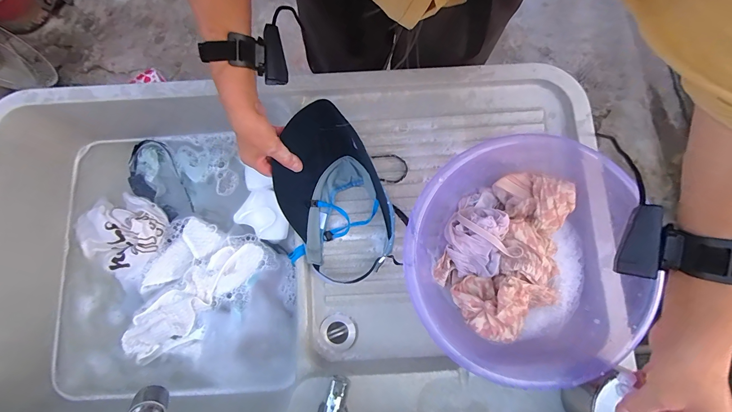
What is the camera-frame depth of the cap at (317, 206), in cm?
51.5
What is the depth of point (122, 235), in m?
0.602
